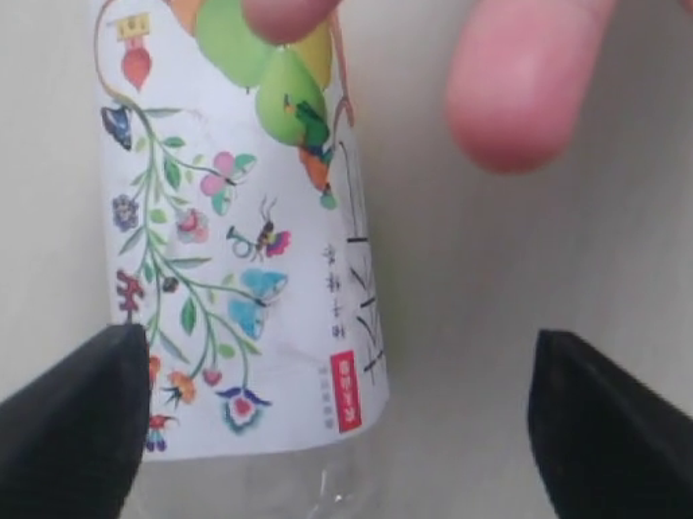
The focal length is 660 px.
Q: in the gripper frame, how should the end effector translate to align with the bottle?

2.1 centimetres to the left, 0.9 centimetres up.

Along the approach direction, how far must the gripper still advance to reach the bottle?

3.0 centimetres.

